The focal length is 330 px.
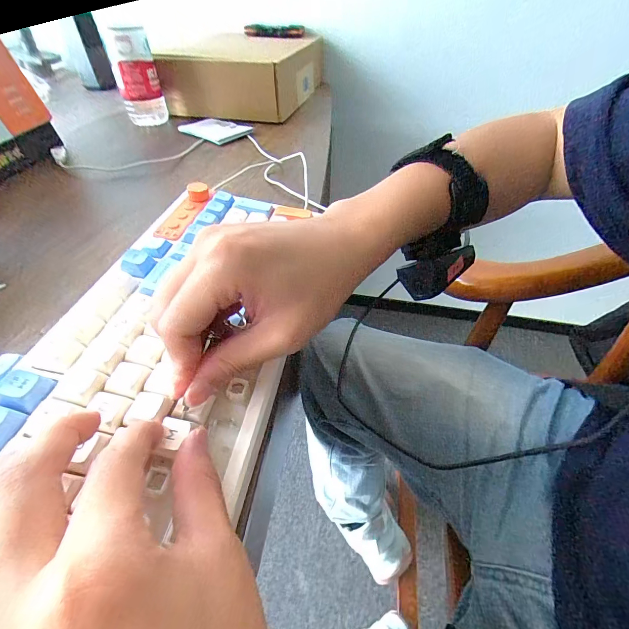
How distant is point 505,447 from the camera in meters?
0.327

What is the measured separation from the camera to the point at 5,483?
103 millimetres

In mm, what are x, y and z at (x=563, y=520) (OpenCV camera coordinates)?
(200, 165, 268)

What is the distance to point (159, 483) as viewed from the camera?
15.4 cm

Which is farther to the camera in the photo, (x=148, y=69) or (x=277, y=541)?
(x=277, y=541)

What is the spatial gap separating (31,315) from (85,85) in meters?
0.730

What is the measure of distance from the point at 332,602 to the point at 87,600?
814 millimetres

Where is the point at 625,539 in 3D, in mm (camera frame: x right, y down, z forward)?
(223, 161, 240)

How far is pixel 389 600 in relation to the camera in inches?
27.73

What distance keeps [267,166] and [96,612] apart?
429 mm

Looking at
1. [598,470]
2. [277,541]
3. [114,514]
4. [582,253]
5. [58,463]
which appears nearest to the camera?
[114,514]

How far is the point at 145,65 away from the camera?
49.2 centimetres

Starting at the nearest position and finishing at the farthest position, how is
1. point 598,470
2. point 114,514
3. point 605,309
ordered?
point 114,514
point 598,470
point 605,309

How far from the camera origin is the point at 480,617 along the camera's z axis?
11.07 inches

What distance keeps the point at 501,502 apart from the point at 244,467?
0.890ft

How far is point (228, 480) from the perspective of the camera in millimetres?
152

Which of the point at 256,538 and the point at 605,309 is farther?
the point at 256,538

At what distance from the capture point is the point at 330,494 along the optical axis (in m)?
0.645

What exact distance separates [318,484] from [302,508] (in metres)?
0.208

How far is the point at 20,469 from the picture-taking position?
0.351 feet

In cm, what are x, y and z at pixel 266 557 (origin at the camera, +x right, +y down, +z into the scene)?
(-10.7, 54.2, 75.5)

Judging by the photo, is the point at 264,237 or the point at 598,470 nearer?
the point at 264,237
